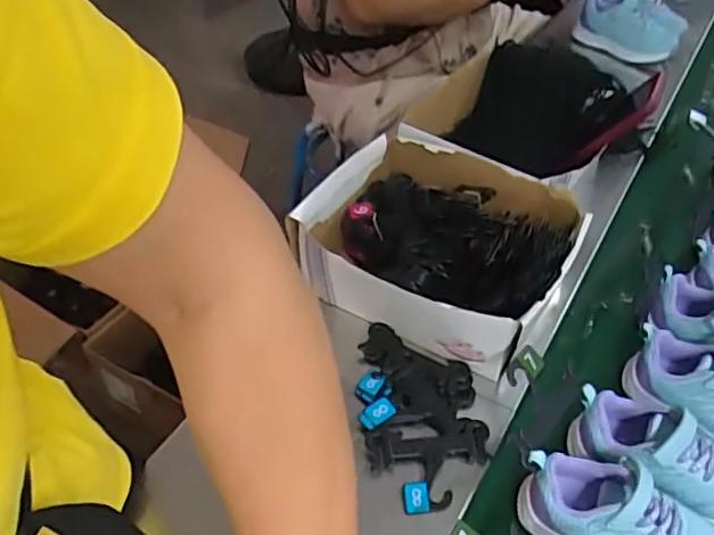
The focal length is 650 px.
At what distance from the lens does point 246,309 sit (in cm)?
27.2

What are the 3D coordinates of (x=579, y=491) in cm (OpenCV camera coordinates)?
(18.3, 18.4, 51.2)

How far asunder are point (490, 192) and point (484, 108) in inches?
10.29

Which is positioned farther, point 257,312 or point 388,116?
point 388,116

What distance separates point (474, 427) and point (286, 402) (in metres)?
0.303

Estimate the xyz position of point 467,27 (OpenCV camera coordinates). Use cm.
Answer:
(19.1, -40.6, 112.8)

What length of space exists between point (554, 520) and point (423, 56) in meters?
0.785

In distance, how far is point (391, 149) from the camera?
0.715m

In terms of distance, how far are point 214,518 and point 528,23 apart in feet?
3.513

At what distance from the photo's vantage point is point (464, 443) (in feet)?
1.744

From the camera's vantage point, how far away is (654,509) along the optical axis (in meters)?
0.459

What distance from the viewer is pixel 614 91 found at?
765 mm

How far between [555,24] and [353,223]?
0.658 meters

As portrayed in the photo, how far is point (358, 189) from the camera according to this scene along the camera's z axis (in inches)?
27.20

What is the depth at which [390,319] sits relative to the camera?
60.6 centimetres

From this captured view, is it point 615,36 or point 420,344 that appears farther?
point 615,36

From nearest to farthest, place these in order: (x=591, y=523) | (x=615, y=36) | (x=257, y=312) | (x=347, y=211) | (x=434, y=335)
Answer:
(x=257, y=312)
(x=591, y=523)
(x=434, y=335)
(x=347, y=211)
(x=615, y=36)

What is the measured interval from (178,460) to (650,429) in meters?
0.387

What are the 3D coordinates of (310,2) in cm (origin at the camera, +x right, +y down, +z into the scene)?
(-6.9, -41.5, 107.4)

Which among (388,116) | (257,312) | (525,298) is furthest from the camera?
(388,116)

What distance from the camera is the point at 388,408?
21.67 inches

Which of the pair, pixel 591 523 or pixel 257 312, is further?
pixel 591 523

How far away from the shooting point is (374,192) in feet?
2.164
